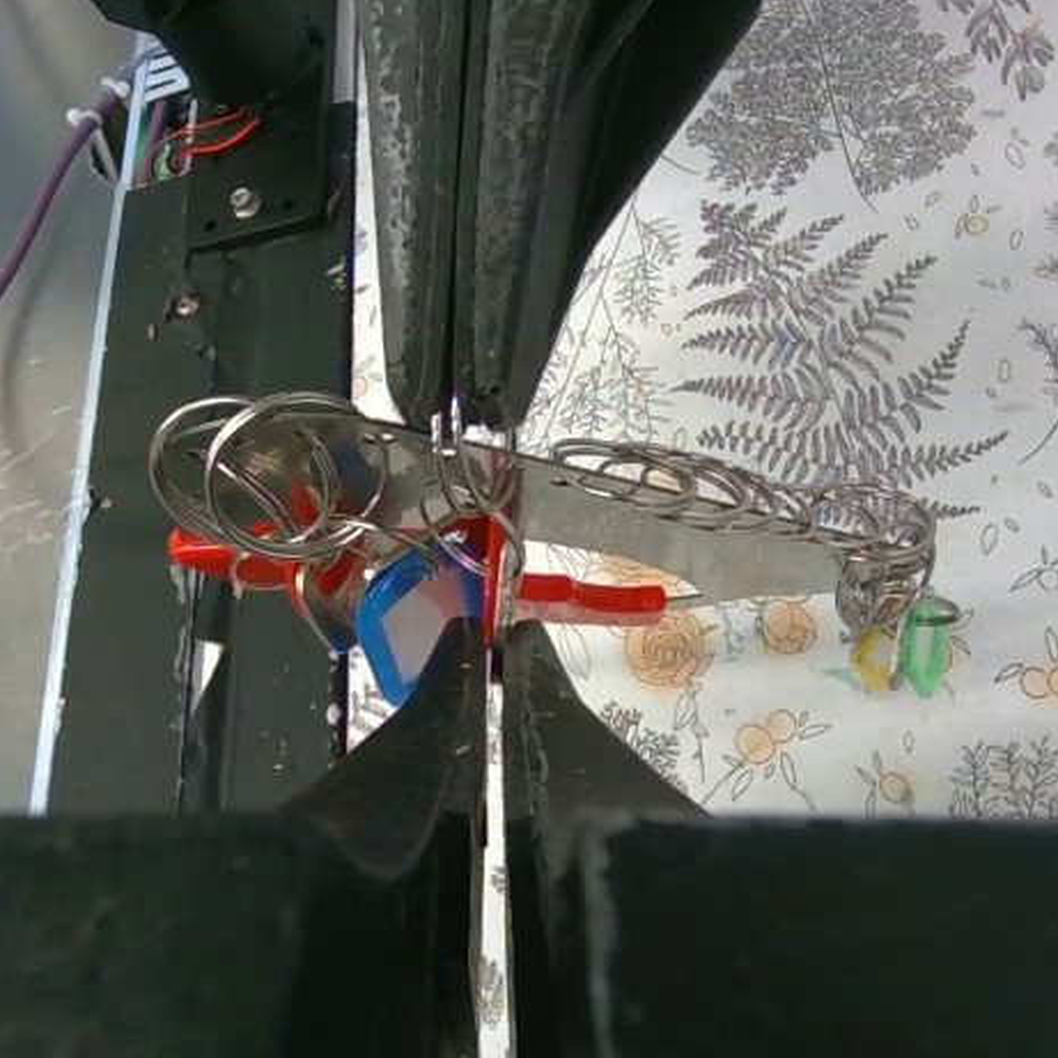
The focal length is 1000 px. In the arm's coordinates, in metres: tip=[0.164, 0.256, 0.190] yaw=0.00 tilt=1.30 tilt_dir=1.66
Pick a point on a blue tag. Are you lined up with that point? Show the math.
Blue tag: pixel (423, 593)
Going straight down, the gripper lands at: (497, 640)
Offset right in the image ≈ -0.005 m
Offset up in the image ≈ 0.003 m
Image right, in the arm's axes = (cos(yaw), sin(yaw)) = (cos(0.00), sin(0.00)) = (1.000, 0.000)
Image up, in the arm's axes = (-sin(yaw), cos(yaw)) = (0.000, 1.000)
Move = offset right × image right + offset up × image up = -0.005 × (1.000, 0.000) + 0.003 × (0.000, 1.000) = (-0.005, 0.003) m
Target = tip + move = (0.164, 0.256) + (-0.005, 0.003) = (0.159, 0.259) m
Distance to move = √((-0.005)² + 0.003²) = 0.006 m
Lined up (within 0.02 m)? 0.006 < 0.02, so yes
